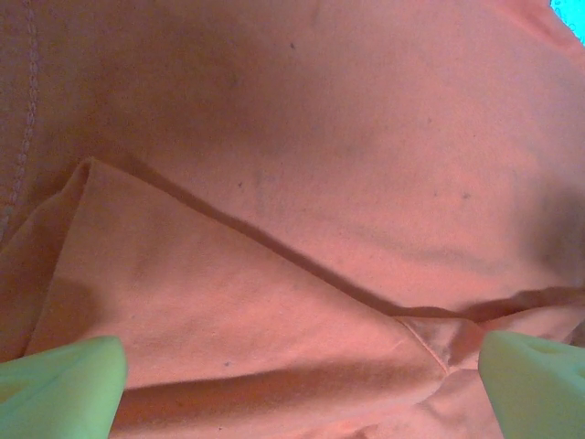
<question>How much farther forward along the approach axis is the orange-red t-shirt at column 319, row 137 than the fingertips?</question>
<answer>~8.7 centimetres</answer>
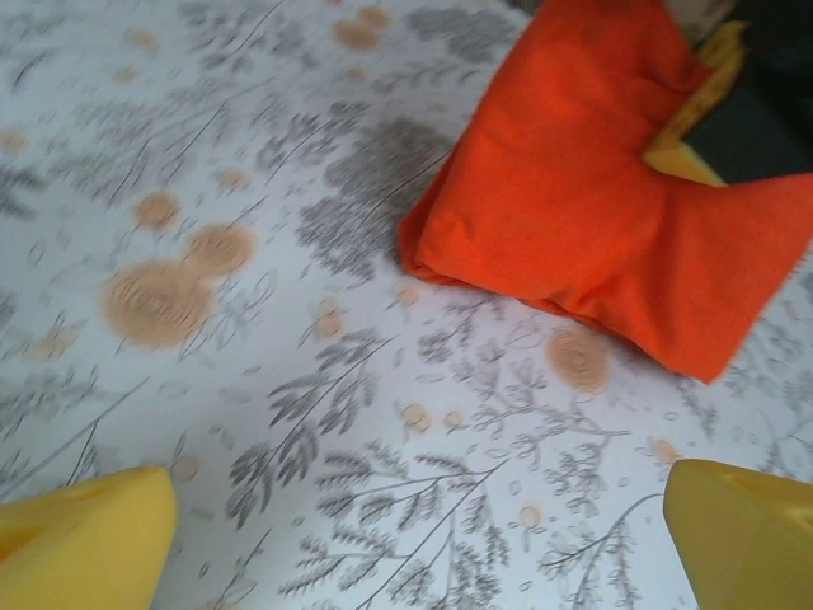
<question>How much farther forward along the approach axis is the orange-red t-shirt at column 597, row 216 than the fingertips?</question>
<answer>~17.9 centimetres</answer>
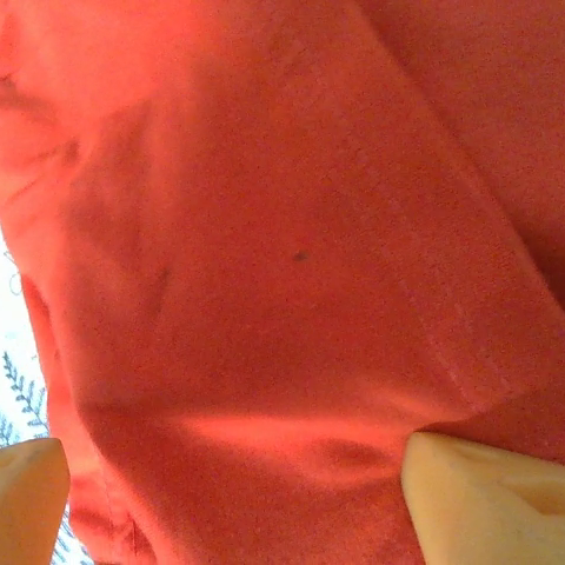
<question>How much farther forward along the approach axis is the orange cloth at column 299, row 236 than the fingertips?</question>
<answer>~2.4 centimetres</answer>
